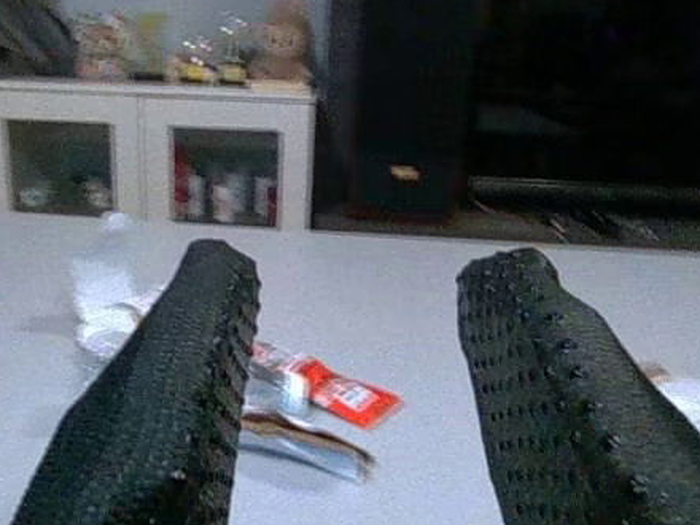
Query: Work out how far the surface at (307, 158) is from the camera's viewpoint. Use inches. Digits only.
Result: 51.1
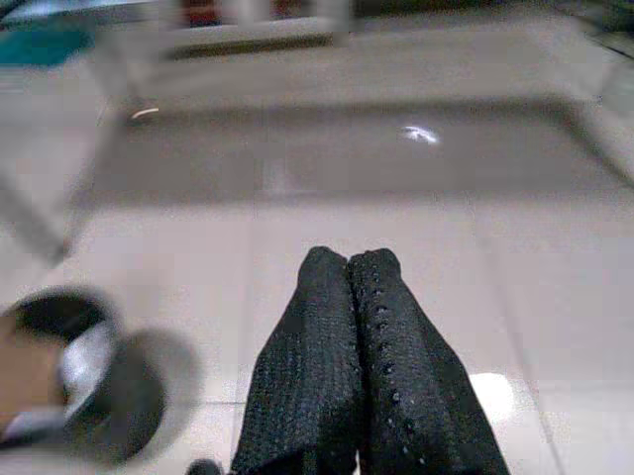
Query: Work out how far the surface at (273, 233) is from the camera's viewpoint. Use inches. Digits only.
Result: 39.5
